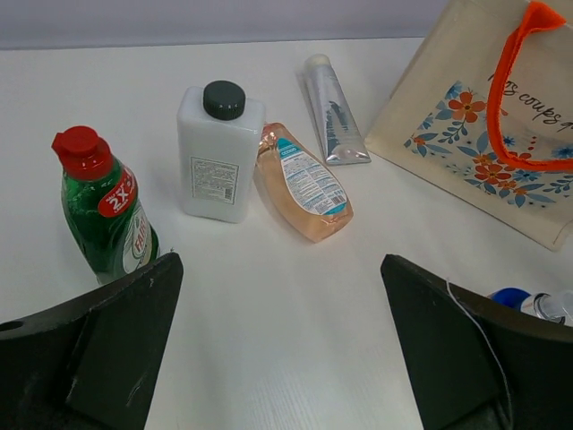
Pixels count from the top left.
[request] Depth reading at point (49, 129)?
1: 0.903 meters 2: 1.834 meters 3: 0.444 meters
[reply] 3
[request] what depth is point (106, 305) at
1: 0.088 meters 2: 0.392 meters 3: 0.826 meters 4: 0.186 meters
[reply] 1
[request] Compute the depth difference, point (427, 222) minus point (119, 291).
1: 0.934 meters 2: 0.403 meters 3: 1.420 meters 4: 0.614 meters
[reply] 2
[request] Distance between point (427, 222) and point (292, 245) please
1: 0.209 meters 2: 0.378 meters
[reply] 1
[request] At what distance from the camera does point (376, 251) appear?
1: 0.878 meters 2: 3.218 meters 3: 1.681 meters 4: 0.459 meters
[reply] 4
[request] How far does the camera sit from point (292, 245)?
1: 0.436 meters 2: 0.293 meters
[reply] 1
